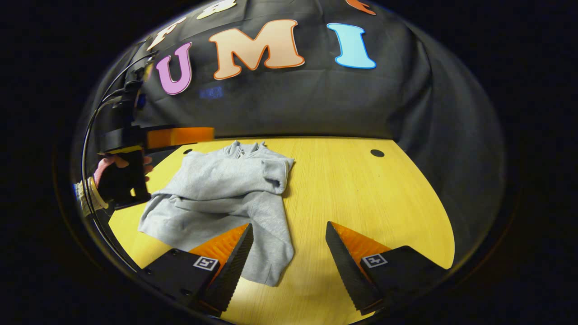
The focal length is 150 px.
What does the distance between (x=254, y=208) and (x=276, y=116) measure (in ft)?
1.390

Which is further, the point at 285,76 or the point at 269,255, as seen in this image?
the point at 285,76

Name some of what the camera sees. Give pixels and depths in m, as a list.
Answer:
- yellow wooden table [361,198]: 0.294 m
- grey sweatshirt [221,189]: 0.328 m

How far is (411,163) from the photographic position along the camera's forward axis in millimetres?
376

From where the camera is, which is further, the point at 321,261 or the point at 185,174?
the point at 185,174

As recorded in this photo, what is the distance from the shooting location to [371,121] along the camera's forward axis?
0.495 meters

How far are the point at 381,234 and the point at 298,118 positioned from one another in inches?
20.14

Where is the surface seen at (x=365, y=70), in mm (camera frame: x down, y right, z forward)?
(-411, 286, 371)

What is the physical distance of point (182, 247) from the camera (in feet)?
0.635

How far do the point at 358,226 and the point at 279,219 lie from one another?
0.503 ft

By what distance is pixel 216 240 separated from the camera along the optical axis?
3.85 inches

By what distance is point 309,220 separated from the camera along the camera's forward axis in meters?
0.264

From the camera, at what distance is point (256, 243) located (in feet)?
0.701

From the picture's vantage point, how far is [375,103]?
44.6 centimetres

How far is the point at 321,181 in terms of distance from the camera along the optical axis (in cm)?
36.0

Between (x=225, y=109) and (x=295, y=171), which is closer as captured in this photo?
(x=295, y=171)

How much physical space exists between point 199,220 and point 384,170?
20.21 inches

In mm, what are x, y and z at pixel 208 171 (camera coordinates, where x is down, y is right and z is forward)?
(17, -237, 373)
